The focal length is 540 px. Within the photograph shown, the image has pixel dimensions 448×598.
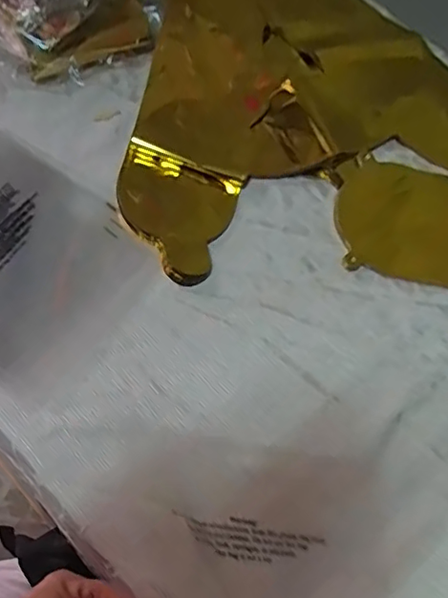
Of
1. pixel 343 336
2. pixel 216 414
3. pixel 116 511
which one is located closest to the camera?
pixel 116 511

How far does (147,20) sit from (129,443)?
428 mm

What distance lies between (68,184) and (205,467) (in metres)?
0.280

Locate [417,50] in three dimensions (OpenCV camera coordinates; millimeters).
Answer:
(183, -235, 648)

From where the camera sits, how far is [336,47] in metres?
0.621

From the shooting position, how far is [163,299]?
1.477 feet

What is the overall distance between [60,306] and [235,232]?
173 mm

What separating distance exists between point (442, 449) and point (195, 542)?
0.683 ft

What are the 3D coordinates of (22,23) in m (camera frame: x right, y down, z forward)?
(-0.183, -0.239, 0.514)

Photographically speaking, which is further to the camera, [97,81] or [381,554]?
[97,81]

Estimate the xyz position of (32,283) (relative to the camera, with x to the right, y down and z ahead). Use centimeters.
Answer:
(-15.5, -1.2, 42.6)

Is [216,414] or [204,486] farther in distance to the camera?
[216,414]

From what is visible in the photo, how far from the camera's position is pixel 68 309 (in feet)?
1.379

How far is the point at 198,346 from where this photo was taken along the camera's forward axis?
0.435m

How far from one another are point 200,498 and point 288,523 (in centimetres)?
6.4

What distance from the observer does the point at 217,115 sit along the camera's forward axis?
56.4 cm

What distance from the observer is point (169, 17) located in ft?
1.895

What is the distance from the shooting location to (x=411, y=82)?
646 mm

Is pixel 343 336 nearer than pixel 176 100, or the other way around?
pixel 343 336

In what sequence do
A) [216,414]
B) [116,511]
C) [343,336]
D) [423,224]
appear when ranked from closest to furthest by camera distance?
[116,511]
[216,414]
[343,336]
[423,224]

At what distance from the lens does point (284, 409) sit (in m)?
0.423

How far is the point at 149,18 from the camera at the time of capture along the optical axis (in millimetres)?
591

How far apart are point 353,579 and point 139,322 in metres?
0.243
